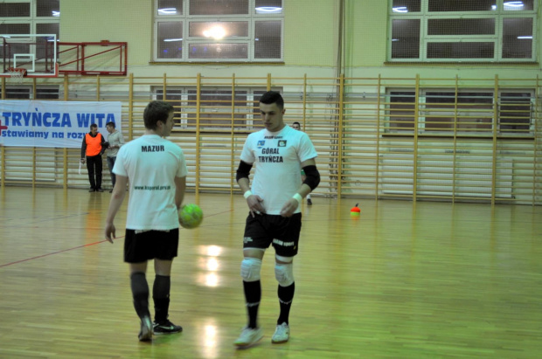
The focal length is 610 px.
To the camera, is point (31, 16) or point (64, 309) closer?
point (64, 309)

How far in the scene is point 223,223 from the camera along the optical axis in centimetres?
973

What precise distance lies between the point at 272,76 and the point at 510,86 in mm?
5732

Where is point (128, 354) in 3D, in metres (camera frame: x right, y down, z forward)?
(-0.81, 1.00, 3.47)

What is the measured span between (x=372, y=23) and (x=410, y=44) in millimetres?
1079

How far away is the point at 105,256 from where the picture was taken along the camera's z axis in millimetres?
6664

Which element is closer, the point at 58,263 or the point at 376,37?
the point at 58,263

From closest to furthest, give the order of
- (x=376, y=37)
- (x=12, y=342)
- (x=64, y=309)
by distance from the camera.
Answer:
(x=12, y=342)
(x=64, y=309)
(x=376, y=37)

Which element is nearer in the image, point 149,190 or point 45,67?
point 149,190

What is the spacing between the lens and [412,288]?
5.29 m

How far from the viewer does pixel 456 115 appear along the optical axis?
1452 cm

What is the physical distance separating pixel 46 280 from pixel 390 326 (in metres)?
3.06

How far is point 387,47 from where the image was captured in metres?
15.2

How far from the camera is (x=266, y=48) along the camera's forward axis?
616 inches

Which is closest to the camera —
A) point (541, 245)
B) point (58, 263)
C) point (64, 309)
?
point (64, 309)

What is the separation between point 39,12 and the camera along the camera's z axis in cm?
1650

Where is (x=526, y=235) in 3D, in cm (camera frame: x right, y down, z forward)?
(378, 83, 901)

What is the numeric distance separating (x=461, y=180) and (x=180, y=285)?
10.8m

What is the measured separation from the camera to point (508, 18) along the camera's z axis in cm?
1459

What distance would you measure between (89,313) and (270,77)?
11.3 meters

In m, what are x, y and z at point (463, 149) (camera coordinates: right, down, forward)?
(4.65, -0.72, 14.70)

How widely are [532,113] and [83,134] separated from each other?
1121 cm

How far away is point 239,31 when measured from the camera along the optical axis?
15695 mm
